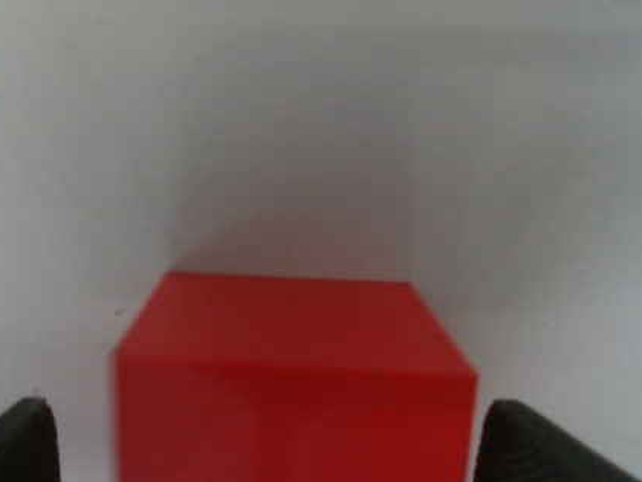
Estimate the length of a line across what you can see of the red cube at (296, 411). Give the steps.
Actual size ≈ 5.5 cm
Edge pixels: (115, 411), (473, 411)
Size in pixels = 473 - 115 = 358 px
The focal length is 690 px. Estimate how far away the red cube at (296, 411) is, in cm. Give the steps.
Distance from the camera = focal length × actual size / size in pixels = 690 × 5.5 / 358 = 10.6 cm
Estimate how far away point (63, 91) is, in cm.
13.2
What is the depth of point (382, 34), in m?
0.13
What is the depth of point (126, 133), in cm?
13.4
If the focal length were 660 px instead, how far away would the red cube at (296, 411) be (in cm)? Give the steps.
Distance from the camera = focal length × actual size / size in pixels = 660 × 5.5 / 358 = 10.1 cm
